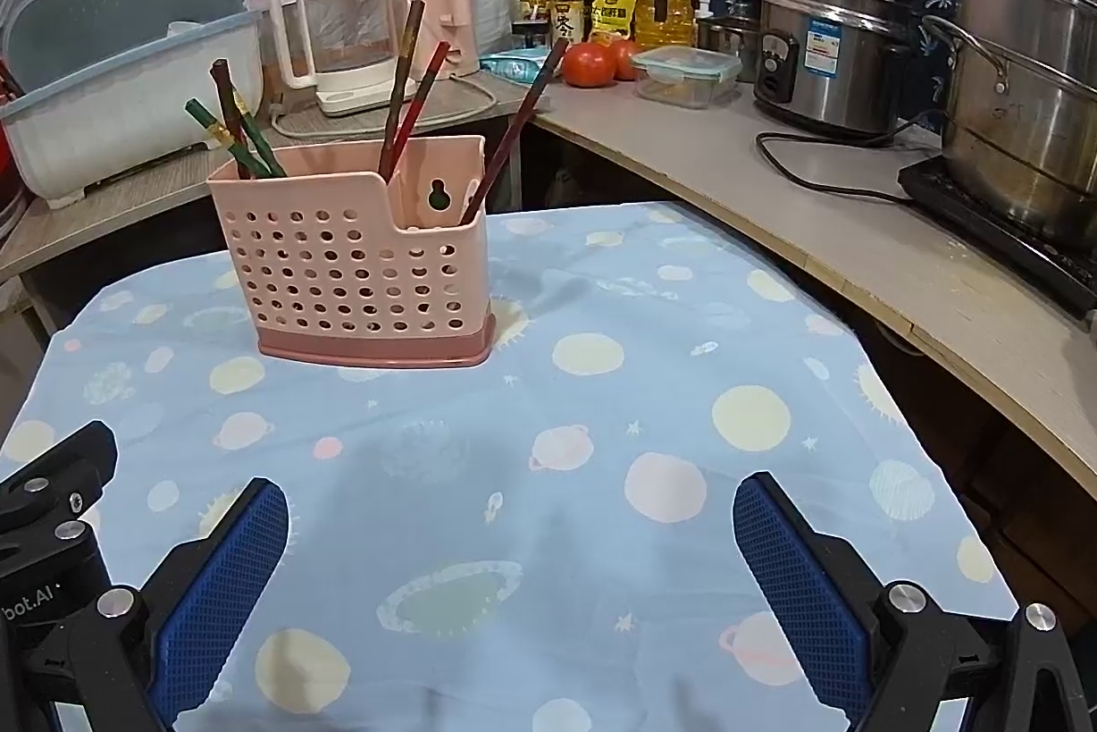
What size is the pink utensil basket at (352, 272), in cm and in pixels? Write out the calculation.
True size ~ 16.2 cm
Edges: (345, 141), (357, 365)
Size in pixels = sqrt((357 - 345)**2 + (365 - 141)**2) = 224 px
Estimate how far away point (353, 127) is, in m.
0.671
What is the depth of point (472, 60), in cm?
86.0
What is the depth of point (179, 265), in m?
0.536
